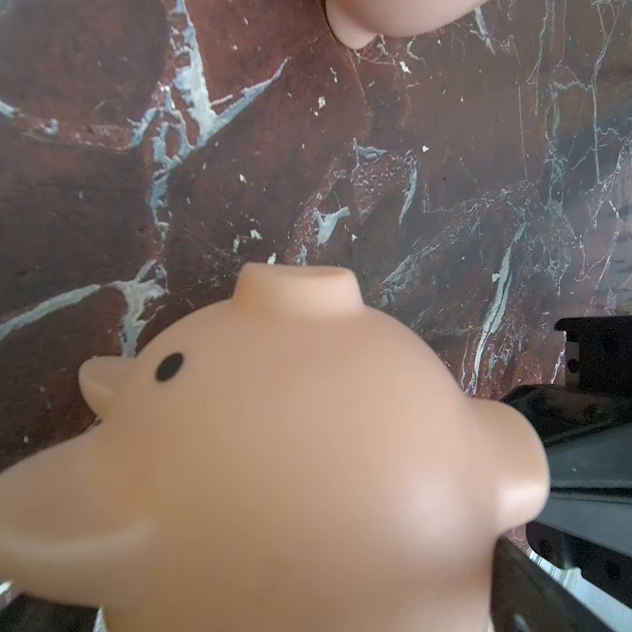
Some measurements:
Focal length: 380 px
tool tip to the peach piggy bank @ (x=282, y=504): 4 cm
